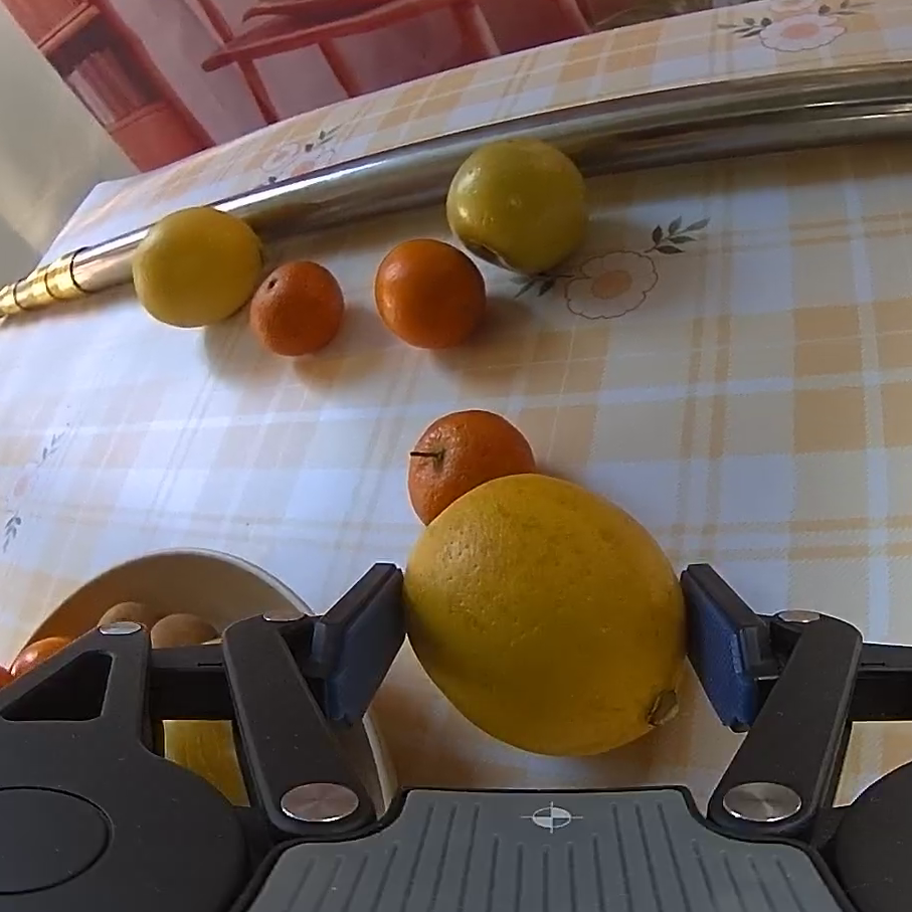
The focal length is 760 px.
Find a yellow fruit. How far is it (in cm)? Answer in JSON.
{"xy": [540, 599], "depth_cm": 11.7}
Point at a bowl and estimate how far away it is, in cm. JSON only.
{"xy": [211, 585], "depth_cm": 20.3}
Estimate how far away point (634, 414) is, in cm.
21.1
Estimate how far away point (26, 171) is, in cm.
105.8
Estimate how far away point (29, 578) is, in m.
0.28
